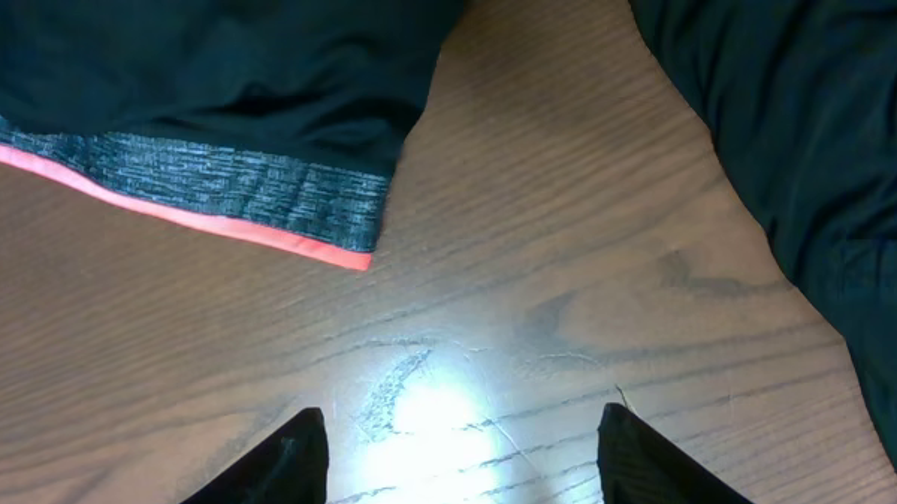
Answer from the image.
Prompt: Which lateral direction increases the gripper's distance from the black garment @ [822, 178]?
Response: left

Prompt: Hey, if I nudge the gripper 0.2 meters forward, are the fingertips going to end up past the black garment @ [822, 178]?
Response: Yes.

